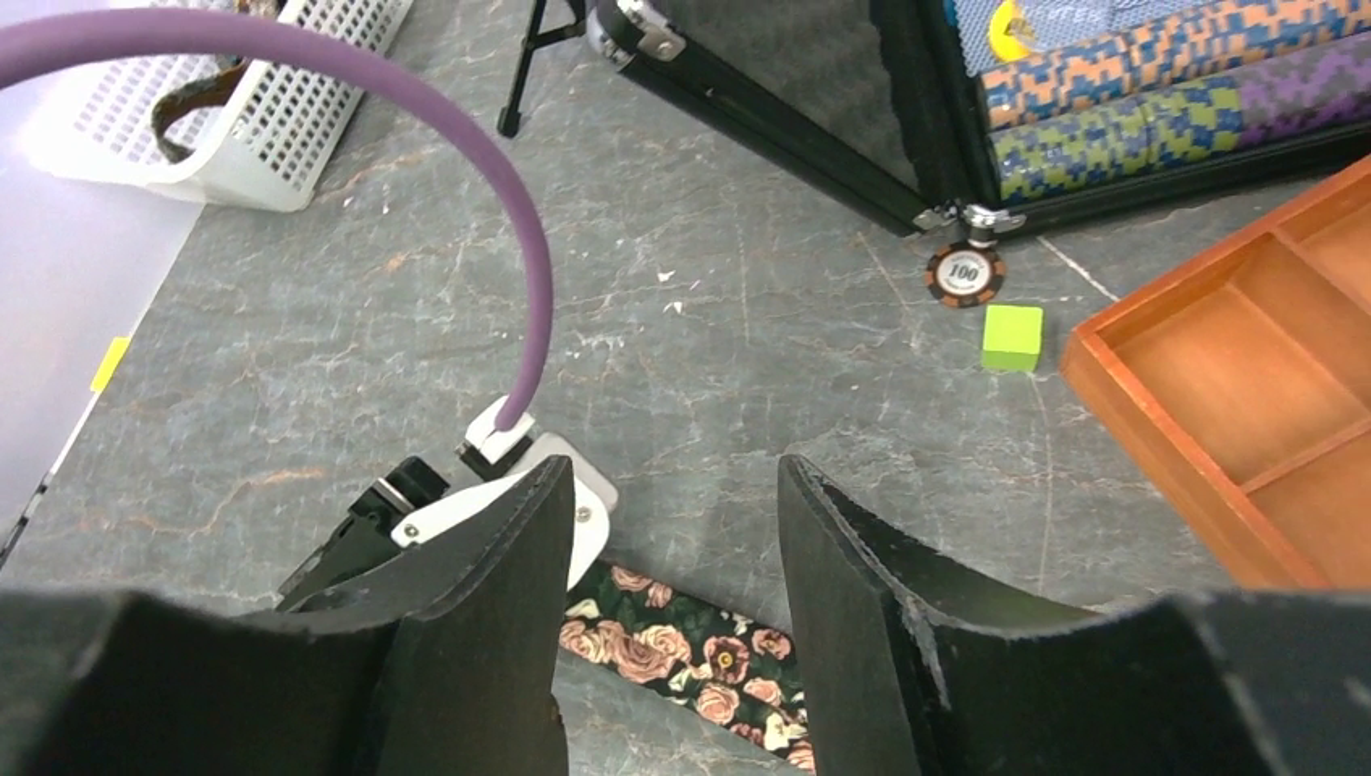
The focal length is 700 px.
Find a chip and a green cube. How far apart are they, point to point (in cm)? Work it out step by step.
Chip: at (964, 275), depth ≈ 37.8 cm
Green cube: at (1011, 346), depth ≈ 33.5 cm
Difference across the image ≈ 4.2 cm
Depth difference = 37.8 − 33.5 = 4.3 cm
Straight-line distance = √(difference across the image² + depth difference²) = √(4.2² + 4.3²) = 6.0 cm
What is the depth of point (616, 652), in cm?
36.3
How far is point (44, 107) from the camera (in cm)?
60.1
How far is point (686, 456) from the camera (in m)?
0.398
